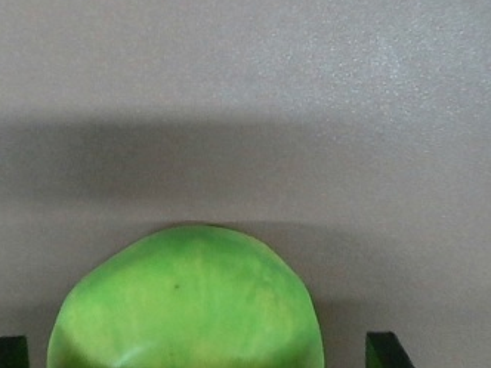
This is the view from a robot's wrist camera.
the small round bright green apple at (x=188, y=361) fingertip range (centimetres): 3
